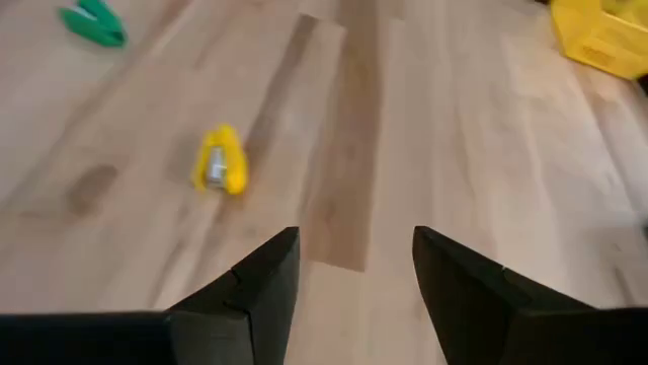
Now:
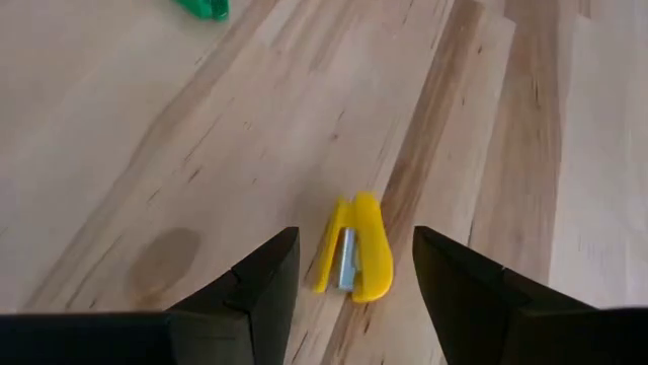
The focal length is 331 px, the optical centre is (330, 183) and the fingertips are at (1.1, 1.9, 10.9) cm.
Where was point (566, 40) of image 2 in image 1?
[384, 34]
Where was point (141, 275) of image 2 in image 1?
[75, 193]
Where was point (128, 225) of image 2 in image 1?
[64, 166]
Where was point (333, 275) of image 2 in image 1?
[206, 176]
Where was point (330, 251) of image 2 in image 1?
[202, 162]
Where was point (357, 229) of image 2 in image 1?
[220, 144]
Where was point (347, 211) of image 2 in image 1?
[214, 137]
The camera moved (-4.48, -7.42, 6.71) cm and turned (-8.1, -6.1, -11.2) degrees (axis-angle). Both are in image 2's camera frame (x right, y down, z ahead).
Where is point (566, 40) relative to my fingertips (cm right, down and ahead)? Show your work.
Match in image 1: (384, 34)
Lens distortion: small
With the camera's turn undone = (384, 34) rotated by (8.1, 6.1, 11.2) degrees = (463, -13)
Shift in x = 463 - 566 = -103 px
Pixels from centre = 463 - 330 = 133 px
Depth = (focal length · move right - pixels from centre · move ahead) / shift = (331 · (-4.48) - 133 · 6.71) / (-103) = (-1482.88 - 892.43) / (-103) = -2375.31 / (-103) = 23.1 cm
Right of the camera ≈ 16.7 cm
Down from the camera ≈ -10.1 cm
Offset = (right, down, depth) - fingertips = (16.7, -10.1, 23.1) - (1.1, 1.9, 10.9) = (15.6, -12.0, 12.2) cm
Is that point where the fingertips would close? no
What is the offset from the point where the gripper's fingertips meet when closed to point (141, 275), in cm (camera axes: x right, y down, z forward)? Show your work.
Match in image 1: (75, 193)
Lens distortion: small
With the camera's turn undone = (75, 193) rotated by (8.1, 6.1, 11.2) degrees = (131, 103)
Shift in y = 103 - 275 = -172 px
Pixels from centre = 103 - 183 = -80 px
Depth = (focal length · move down - pixels from centre · move ahead) / shift = (331 · (-7.42) - (-80) · 6.71) / (-172) = (-2456.02 - (-536.8)) / (-172) = -1919.22 / (-172) = 11.2 cm
Right of the camera = (x - centre x) · depth / focal length = (141 - 330) · 11.2 / 331 = -6.4 cm
Down from the camera = (y - centre y) · depth / focal length = (275 - 183) · 11.2 / 331 = 3.1 cm
Offset = (right, down, depth) - fingertips = (-6.4, 3.1, 11.2) - (1.1, 1.9, 10.9) = (-7.5, 1.2, 0.3) cm
Is that point where the fingertips would close? no
